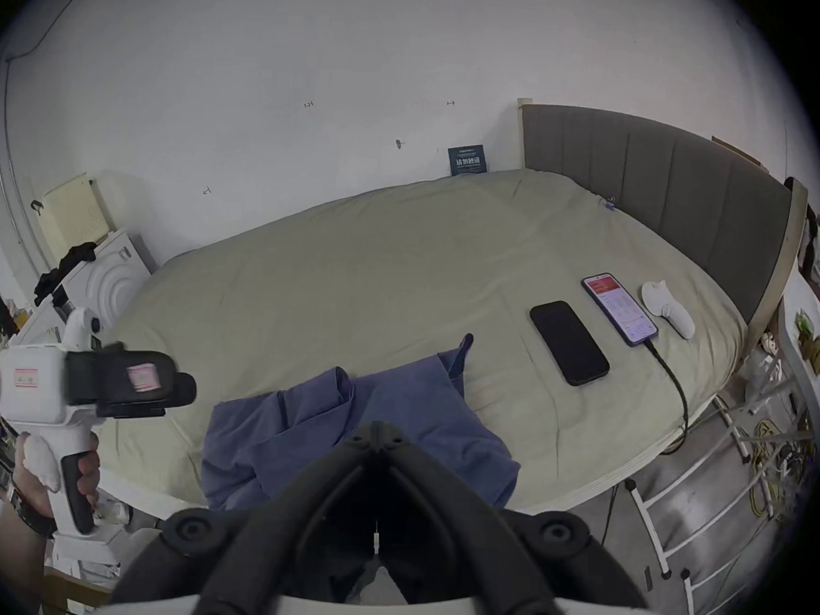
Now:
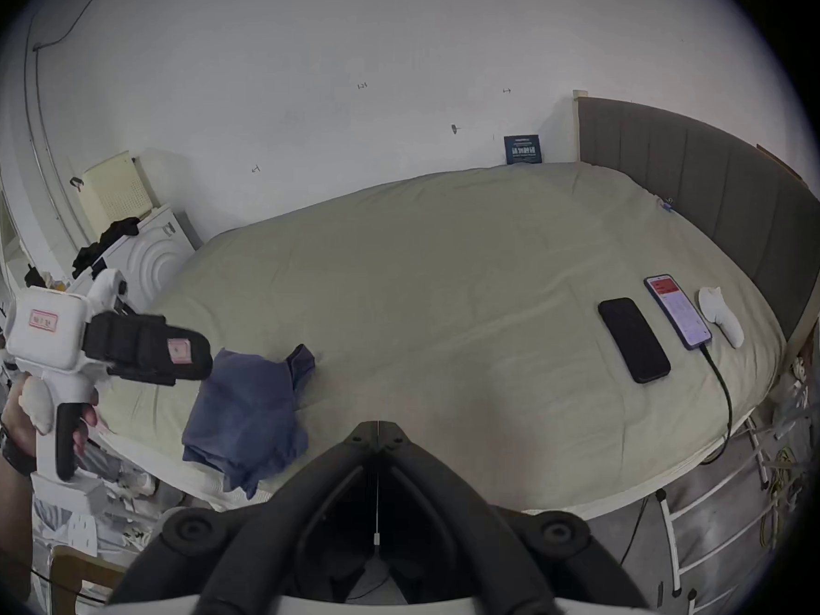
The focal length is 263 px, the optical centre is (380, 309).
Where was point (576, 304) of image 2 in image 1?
[507, 311]
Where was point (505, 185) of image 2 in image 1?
[447, 196]
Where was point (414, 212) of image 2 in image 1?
[355, 230]
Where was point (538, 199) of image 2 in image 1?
[477, 209]
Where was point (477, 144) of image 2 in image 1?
[421, 157]
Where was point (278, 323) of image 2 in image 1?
[224, 348]
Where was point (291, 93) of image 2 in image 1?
[240, 113]
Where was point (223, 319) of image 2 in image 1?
[175, 345]
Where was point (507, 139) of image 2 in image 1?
[451, 150]
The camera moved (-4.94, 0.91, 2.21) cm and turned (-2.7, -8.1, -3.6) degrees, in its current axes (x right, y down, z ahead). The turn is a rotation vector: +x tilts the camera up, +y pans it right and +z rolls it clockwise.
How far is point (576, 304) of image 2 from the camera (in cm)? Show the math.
Same point in image 1: (507, 311)
Lens distortion: too large to triangulate
Depth by eye ~ 34.2 cm
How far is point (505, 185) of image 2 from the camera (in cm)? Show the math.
Same point in image 1: (447, 196)
Lens distortion: too large to triangulate
Depth by eye ~ 73.8 cm
